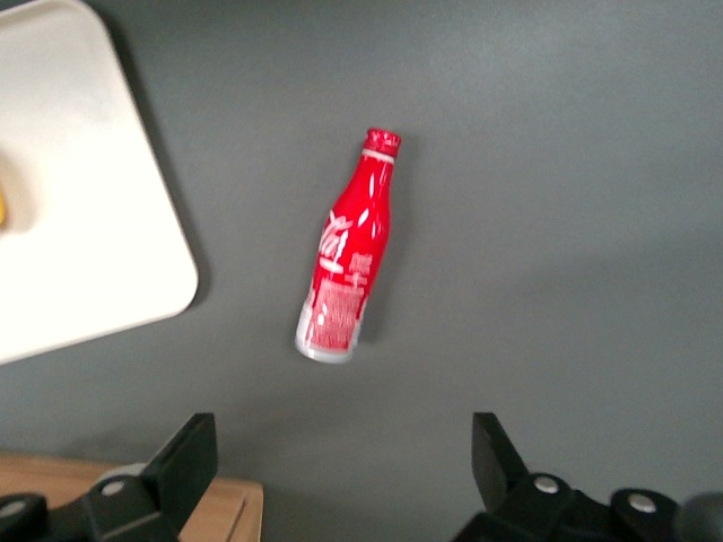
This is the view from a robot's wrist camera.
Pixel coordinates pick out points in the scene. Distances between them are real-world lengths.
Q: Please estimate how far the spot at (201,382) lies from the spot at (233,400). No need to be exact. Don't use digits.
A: three centimetres
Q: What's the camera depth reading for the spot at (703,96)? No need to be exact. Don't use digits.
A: thirty-five centimetres
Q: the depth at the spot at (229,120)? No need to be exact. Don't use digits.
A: thirty-six centimetres
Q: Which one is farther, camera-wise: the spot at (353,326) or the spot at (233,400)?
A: the spot at (233,400)
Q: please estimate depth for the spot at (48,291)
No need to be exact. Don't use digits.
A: thirty-nine centimetres
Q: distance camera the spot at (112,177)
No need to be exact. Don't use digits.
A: thirty-seven centimetres
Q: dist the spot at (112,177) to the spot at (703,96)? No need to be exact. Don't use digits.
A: fifty centimetres
